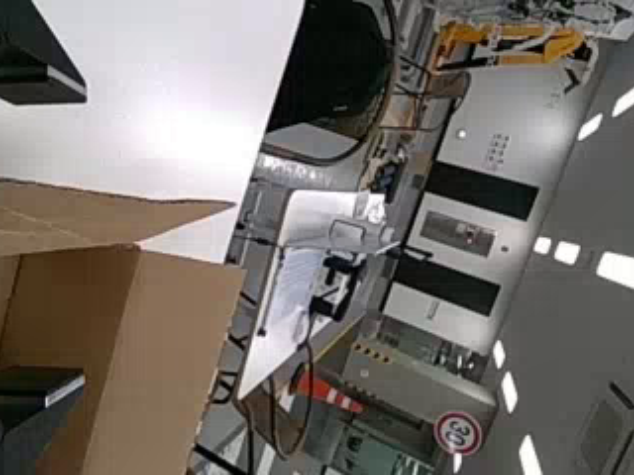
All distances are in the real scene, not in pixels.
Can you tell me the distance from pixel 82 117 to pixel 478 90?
9.741 meters

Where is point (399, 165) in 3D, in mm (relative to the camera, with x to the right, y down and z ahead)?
(1010, -904, 5457)

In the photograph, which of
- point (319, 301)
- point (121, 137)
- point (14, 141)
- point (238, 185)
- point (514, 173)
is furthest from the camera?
point (514, 173)

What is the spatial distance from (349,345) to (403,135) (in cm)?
459.8

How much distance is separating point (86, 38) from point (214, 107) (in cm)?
17.1

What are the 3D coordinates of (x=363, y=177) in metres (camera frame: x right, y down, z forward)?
(0.498, -0.666, 4.784)

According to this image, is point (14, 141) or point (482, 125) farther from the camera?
point (482, 125)

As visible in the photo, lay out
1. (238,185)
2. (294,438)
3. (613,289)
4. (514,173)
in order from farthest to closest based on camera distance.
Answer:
(514,173) > (613,289) > (294,438) > (238,185)

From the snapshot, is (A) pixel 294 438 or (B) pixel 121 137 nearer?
(B) pixel 121 137

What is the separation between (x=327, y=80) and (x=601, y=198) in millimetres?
6318

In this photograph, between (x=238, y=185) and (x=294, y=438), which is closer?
(x=238, y=185)

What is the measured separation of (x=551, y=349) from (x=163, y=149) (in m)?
6.495

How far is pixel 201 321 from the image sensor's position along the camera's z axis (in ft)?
0.954

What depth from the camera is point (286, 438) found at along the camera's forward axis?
2011 millimetres

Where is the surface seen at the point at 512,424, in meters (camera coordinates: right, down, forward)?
(2.738, 2.654, 6.274)

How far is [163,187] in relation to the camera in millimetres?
424

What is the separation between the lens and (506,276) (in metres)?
9.144

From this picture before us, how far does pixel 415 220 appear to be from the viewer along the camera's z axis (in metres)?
9.475

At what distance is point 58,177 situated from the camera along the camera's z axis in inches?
12.26

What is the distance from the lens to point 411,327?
9818 mm

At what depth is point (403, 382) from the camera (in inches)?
308.14

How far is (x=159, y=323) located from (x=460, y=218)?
373.96 inches

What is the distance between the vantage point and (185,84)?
405 mm
